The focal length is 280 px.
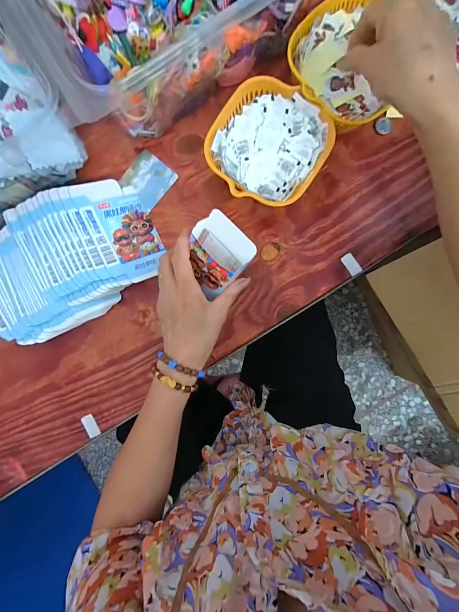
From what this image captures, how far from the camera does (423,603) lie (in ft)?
0.498

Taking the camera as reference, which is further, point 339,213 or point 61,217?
point 339,213

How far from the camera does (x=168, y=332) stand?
12.51 inches

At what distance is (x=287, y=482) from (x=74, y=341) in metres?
0.331

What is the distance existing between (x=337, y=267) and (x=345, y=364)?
728mm

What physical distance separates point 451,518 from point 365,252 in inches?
12.18

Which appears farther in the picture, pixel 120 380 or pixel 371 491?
pixel 120 380

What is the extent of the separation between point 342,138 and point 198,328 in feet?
1.128

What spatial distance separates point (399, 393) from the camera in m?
1.009

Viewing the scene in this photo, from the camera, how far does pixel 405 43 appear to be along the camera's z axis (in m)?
0.238

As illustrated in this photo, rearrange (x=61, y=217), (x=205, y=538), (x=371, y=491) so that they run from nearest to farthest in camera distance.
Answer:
1. (x=371, y=491)
2. (x=205, y=538)
3. (x=61, y=217)

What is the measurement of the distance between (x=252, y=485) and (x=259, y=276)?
253mm

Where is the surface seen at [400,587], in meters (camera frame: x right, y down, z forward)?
(0.101, 0.167, 0.163)

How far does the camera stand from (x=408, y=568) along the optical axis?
163 millimetres

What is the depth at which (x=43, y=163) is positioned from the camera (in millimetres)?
337

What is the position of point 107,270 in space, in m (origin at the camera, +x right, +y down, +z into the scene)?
(-0.160, -0.047, 0.361)

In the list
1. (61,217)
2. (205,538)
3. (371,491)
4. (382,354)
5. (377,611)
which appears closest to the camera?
(377,611)

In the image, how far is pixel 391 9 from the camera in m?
0.240

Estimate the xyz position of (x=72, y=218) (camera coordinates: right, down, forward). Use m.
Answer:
(-0.204, -0.113, 0.358)

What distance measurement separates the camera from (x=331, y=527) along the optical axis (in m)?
0.224

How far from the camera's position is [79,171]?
38.8 centimetres

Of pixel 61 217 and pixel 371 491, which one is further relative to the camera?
pixel 61 217

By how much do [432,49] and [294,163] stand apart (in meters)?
0.157
